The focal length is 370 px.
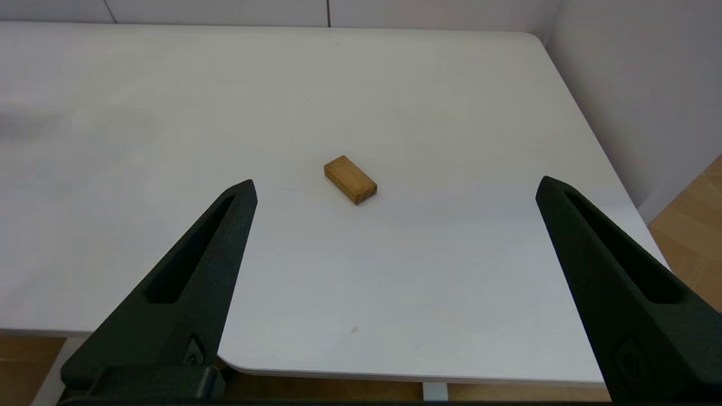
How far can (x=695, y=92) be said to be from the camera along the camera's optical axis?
0.355m

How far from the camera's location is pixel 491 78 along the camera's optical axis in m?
0.567

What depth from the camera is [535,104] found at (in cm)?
52.2

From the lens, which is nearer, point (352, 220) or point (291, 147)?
point (352, 220)

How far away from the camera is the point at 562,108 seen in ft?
1.693

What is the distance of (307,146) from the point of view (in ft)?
1.497

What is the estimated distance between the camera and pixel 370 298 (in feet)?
1.056

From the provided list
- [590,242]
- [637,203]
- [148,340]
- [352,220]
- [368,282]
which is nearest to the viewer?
[148,340]

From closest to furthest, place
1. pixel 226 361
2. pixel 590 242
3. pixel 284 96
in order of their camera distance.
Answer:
pixel 590 242
pixel 226 361
pixel 284 96

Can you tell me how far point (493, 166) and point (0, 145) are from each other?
61.4 centimetres

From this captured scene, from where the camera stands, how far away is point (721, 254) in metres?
1.049

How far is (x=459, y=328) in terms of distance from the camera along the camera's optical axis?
30.2 centimetres

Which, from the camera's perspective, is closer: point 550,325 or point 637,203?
point 550,325

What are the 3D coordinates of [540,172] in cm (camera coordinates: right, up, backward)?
(21.2, 4.2, -42.8)

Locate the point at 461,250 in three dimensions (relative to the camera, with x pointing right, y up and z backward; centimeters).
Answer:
(9.8, -4.2, -35.5)

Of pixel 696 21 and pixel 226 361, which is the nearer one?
pixel 226 361

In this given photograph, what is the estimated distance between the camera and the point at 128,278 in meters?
0.331

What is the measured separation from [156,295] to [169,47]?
2.245 feet

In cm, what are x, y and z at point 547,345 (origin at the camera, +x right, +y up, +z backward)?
(15.1, -11.1, -29.3)

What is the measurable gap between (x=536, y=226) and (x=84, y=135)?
1.840 feet

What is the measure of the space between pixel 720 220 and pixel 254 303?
146.0 centimetres

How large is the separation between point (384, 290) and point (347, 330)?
5.0 centimetres

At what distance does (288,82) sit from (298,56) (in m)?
0.080
